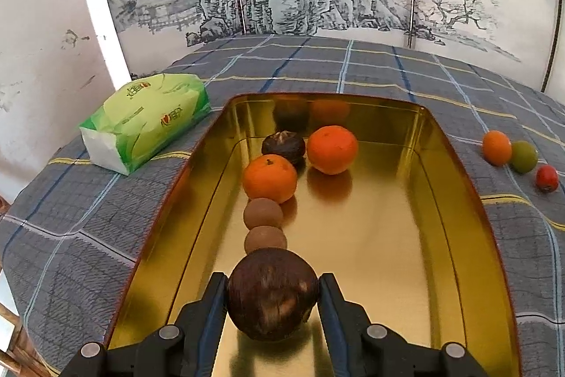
Seen by the camera, which item is not farther right, the large dark brown fruit @ (273, 304) or the green tissue pack @ (147, 123)?
A) the large dark brown fruit B) the green tissue pack
B
After a horizontal mirror of the image, is the large dark brown fruit @ (273, 304) found to the right or left of the green tissue pack @ (147, 123)?
A) right B) left
B
If the wrist turned the camera toward the gold tin @ (465, 220), would it be turning left or right?
A) right B) left
A
If the photo were flipped upside down, which of the large dark brown fruit @ (273, 304) or the green tissue pack @ (147, 123) would end up nearer the top edge?
A) the large dark brown fruit B) the green tissue pack
A
